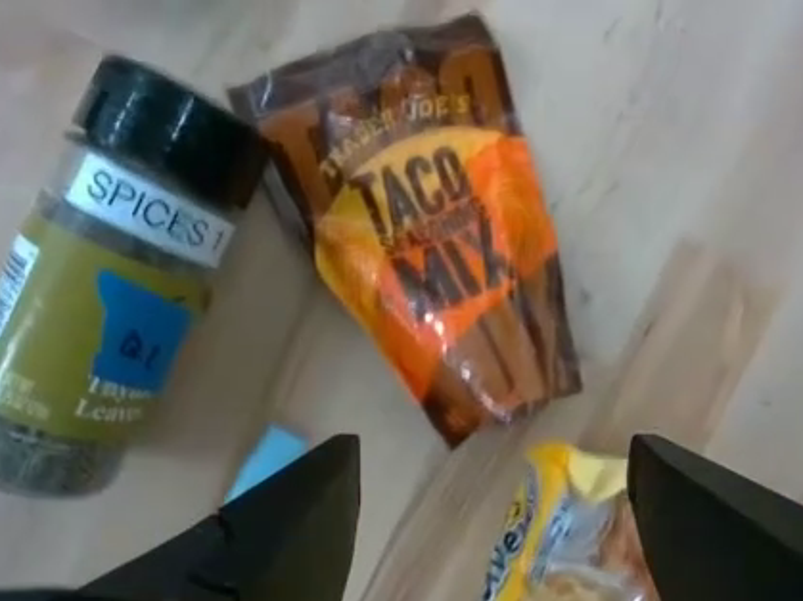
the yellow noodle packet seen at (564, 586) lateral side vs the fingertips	right
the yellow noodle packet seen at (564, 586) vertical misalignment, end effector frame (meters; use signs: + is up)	-0.068
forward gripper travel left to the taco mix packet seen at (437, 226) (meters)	0.076
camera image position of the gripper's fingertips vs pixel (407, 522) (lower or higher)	higher
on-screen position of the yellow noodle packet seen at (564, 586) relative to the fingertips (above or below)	below
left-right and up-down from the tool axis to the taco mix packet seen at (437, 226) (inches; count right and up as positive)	-0.5, 1.1
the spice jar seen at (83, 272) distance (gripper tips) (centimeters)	10.2
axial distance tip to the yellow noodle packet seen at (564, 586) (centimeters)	4.6
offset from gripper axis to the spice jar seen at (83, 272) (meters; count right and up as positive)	-0.091, 0.025
